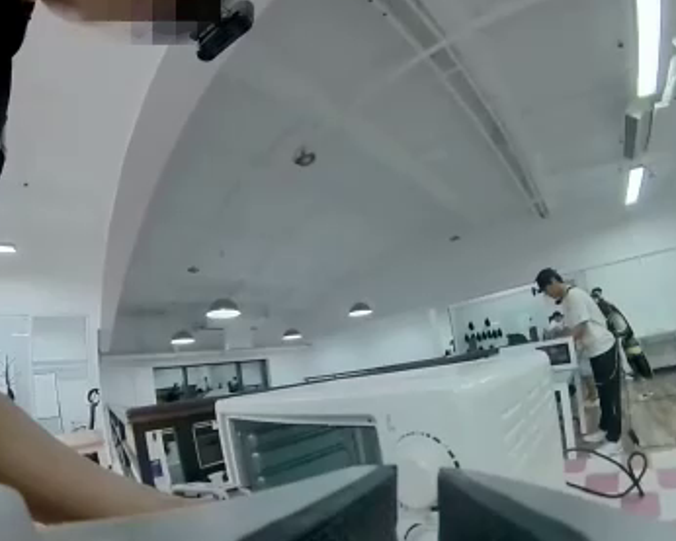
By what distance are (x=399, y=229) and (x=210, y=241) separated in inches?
134.41

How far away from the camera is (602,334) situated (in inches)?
68.13

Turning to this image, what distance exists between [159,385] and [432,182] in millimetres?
6972

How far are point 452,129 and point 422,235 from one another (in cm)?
284.3

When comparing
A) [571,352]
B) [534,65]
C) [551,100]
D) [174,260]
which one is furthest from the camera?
[174,260]

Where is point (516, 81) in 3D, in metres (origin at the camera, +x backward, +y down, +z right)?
(-2.382, -1.965, 1.595)

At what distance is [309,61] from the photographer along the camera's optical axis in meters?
2.498

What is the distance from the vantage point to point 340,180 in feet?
13.725

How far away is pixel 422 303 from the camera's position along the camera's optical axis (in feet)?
18.933

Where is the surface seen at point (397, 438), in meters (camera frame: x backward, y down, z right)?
(-0.168, 0.108, 0.034)

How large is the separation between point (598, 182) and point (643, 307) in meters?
2.368

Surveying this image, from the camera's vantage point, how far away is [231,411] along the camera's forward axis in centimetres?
39.8

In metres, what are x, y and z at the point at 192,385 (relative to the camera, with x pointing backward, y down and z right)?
(-6.259, 2.392, -3.332)

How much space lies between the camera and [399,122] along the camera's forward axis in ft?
10.472

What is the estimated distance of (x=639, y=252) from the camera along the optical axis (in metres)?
3.480

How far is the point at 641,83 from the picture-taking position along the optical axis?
144.3cm

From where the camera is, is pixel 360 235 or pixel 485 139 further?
pixel 360 235

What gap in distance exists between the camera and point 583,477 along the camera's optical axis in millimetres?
346

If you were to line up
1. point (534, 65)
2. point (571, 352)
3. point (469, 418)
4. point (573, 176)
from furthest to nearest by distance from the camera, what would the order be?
point (573, 176) > point (534, 65) > point (571, 352) > point (469, 418)

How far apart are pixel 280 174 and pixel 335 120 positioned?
113.2cm

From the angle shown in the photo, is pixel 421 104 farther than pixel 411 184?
No

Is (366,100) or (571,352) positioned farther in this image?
(366,100)

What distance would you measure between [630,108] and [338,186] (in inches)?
140.77
